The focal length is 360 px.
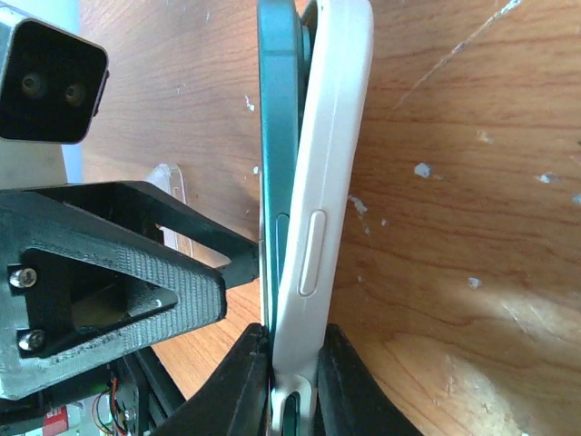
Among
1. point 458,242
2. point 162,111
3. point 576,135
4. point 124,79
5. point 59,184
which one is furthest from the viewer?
point 124,79

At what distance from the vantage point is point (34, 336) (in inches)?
4.44

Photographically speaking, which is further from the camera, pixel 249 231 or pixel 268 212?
pixel 249 231

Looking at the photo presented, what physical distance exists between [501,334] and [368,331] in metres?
0.043

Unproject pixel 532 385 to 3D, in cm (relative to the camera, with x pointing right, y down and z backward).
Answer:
(5.7, 4.0, -8.3)

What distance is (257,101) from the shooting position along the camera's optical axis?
0.164 meters

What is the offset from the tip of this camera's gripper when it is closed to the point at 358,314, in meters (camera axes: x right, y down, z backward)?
(0.022, 0.002, -0.028)

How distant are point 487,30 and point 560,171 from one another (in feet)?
0.126

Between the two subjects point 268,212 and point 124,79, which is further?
point 124,79

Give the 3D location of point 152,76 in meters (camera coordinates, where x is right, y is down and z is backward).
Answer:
(-0.106, -0.107, -0.271)

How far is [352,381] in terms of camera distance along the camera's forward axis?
0.061m

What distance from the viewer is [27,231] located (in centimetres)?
10.6

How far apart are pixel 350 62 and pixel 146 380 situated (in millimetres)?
336

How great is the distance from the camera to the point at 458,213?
0.309ft

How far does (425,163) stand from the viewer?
0.331 feet

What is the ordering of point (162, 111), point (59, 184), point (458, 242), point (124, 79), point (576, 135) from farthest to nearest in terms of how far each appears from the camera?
point (124, 79) → point (162, 111) → point (59, 184) → point (458, 242) → point (576, 135)

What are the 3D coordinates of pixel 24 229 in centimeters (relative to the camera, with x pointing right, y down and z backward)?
(-8.0, 0.4, -10.5)

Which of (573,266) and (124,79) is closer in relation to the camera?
(573,266)

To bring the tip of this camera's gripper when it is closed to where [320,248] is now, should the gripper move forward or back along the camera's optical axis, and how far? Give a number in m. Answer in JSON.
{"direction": "back", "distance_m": 0.024}

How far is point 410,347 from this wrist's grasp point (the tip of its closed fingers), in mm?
38

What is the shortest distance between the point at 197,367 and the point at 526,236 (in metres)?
0.216

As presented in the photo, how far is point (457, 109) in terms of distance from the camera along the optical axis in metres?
0.093

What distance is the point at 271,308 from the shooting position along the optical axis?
0.275 feet

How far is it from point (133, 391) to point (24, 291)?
25.7cm

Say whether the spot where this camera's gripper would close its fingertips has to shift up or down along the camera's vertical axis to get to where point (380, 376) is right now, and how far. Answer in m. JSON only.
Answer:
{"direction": "down", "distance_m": 0.021}

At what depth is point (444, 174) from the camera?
97 millimetres

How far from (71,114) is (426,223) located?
0.470 feet
